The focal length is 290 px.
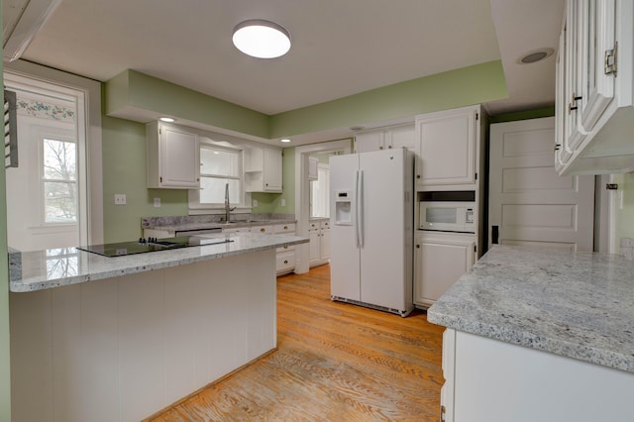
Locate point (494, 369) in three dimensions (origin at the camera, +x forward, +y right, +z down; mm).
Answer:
(745, 452, 402)

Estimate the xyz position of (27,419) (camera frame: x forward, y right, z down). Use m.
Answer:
(1.24, -1.23, 0.88)

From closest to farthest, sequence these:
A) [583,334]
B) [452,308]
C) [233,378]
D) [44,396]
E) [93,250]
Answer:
[583,334] → [452,308] → [44,396] → [93,250] → [233,378]

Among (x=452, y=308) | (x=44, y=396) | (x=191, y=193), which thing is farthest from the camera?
(x=191, y=193)

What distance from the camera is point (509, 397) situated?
0.73 m

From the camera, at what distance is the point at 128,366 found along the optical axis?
4.97 ft

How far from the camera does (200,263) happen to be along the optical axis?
183 cm

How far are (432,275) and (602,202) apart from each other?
60.8 inches

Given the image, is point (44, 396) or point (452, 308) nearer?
point (452, 308)

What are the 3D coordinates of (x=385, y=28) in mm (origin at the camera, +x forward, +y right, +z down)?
(2201, 517, -1374)

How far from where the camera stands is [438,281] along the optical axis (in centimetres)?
306

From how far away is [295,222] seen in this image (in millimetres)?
4805

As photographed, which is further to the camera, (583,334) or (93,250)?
(93,250)

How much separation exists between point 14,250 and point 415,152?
3164mm

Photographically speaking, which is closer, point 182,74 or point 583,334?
point 583,334

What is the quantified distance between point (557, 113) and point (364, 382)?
2024 millimetres

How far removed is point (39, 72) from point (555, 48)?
4.12m

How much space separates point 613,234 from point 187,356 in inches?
116

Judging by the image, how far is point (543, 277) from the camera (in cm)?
123

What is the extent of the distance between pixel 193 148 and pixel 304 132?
144cm

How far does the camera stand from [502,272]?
4.32 feet

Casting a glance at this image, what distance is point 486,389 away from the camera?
76 cm

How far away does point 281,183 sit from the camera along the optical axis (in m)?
4.98
